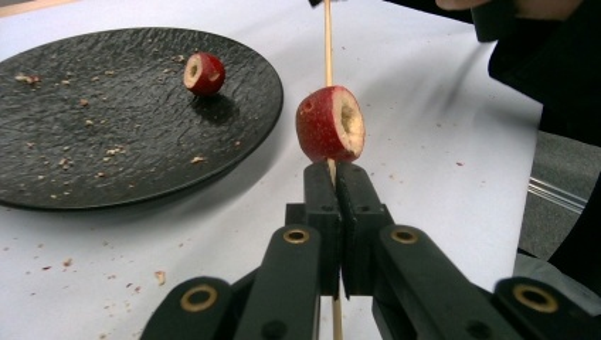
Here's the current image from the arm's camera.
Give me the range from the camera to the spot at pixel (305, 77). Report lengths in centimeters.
29.0
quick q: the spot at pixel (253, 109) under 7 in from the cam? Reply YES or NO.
NO
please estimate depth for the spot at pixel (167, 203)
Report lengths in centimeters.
17.8
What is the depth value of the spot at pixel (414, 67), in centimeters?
32.1
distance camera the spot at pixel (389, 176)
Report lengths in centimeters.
20.8
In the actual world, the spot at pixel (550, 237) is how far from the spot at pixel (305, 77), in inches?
42.3
